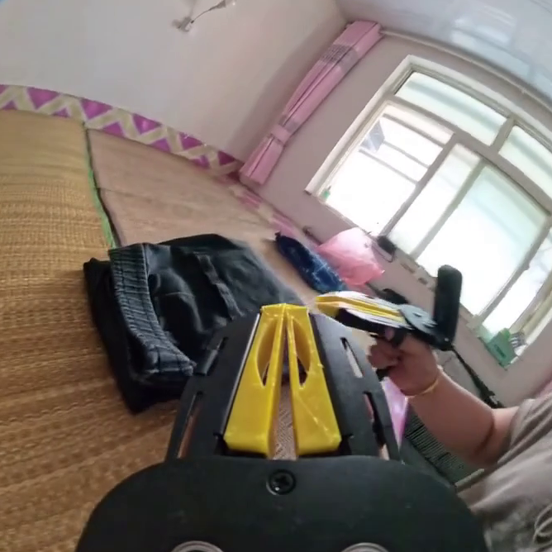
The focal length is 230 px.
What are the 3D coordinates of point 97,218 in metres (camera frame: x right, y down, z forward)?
(-0.385, -0.133, 0.415)

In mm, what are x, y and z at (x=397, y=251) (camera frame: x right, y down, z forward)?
(927, -204, 1651)

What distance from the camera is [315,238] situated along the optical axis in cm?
193.4

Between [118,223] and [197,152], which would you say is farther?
[197,152]

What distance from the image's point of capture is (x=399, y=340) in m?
0.23

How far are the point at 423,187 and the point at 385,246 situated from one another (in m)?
0.59

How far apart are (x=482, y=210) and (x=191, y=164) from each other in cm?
233.9

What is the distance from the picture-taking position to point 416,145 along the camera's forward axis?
160.8cm

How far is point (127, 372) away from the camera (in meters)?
0.20

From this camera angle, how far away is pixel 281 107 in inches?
80.76

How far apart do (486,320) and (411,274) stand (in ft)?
2.36

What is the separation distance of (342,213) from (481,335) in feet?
4.93

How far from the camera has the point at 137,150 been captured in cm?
120.2

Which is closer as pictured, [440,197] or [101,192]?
[101,192]

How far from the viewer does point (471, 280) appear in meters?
1.41

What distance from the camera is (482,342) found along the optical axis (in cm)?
124.8

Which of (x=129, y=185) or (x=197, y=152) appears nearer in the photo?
(x=129, y=185)

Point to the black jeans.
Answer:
[169,304]
